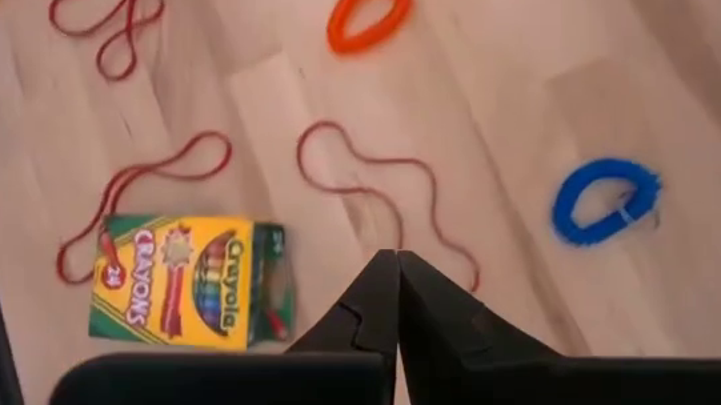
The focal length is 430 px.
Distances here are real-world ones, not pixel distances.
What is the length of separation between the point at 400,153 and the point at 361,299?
19.8 cm

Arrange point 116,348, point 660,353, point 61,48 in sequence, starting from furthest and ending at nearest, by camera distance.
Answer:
point 61,48
point 116,348
point 660,353

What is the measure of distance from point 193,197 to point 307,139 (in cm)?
8.5

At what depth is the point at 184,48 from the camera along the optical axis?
11.67 inches

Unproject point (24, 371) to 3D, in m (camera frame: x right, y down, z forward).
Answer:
(-0.228, 0.114, 0.293)

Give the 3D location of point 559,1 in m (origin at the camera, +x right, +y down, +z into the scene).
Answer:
(0.122, -0.124, 0.262)

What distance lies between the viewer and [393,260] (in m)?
0.097

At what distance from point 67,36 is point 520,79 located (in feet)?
1.049

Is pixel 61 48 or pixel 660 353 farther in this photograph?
pixel 61 48

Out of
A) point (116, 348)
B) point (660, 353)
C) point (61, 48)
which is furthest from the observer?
point (61, 48)

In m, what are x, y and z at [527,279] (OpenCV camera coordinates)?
(0.096, 0.044, 0.250)

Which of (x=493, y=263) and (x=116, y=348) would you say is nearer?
(x=493, y=263)

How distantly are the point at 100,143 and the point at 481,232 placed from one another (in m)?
0.264

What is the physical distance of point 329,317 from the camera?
70 mm

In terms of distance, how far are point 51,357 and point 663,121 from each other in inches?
16.34

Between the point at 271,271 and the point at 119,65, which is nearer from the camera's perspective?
the point at 271,271

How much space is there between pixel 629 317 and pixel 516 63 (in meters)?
0.161

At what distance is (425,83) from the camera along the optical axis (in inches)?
10.60

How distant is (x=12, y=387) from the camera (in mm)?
292

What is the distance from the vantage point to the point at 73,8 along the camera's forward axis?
312mm

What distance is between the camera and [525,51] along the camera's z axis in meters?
0.262

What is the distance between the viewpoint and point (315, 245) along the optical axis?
0.270 metres

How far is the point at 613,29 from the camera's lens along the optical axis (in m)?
0.255
